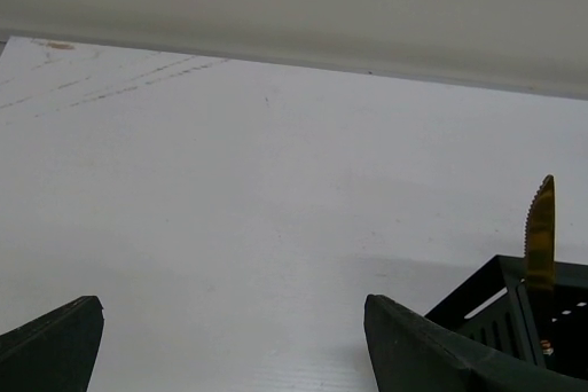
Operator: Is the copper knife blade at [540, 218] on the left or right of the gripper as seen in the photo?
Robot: right
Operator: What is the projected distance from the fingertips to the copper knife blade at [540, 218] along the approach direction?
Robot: about 7.6 cm
